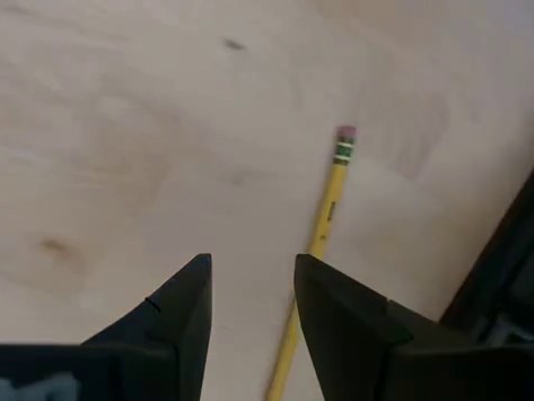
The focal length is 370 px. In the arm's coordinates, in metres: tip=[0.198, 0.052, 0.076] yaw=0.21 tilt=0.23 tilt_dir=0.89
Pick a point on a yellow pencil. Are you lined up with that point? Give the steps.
Yellow pencil: pixel (347, 131)
Where the gripper would land: (208, 205)
Error right in the image ≈ 0.077 m
Error up in the image ≈ 0.038 m
Image right, in the arm's axes = (cos(yaw), sin(yaw)) = (cos(0.21), sin(0.21)) = (0.978, 0.208)
Image up, in the arm's axes = (-sin(yaw), cos(yaw)) = (-0.208, 0.978)
Move = error right × image right + error up × image up = 0.077 × (0.978, 0.208) + 0.038 × (-0.208, 0.978) = (0.067, 0.053) m
Target = tip + move = (0.198, 0.052) + (0.067, 0.053) = (0.265, 0.105) m
Distance to move = √(0.067² + 0.053²) = 0.085 m
Lined up (within 0.02 m)? 0.085 ≥ 0.02, so no
